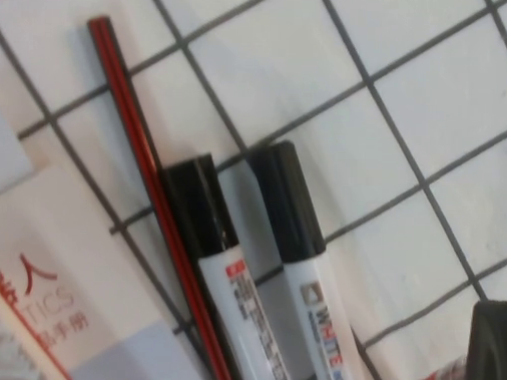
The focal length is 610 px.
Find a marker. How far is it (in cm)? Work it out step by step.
Location: (276, 167)
Opposite edges: (297, 311), (340, 298)
Apparent size = √((340 - 297)² + (311 - 298)²) = 45 px
Physical size ≈ 1.5 cm
Depth = focal length · physical size / apparent size = 610 · 1.5 / 45 = 20.3 cm
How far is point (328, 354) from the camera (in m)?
0.198
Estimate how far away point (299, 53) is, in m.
0.199
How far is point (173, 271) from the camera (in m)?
0.203
